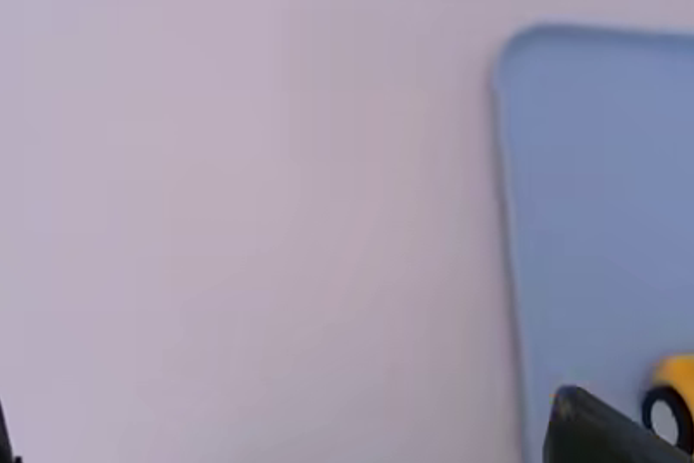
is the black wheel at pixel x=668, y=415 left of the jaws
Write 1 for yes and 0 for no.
0
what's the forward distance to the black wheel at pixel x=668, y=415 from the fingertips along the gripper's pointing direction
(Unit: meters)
0.126
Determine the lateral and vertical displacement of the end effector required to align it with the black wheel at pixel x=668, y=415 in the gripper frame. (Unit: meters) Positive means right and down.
(0.152, 0.123)
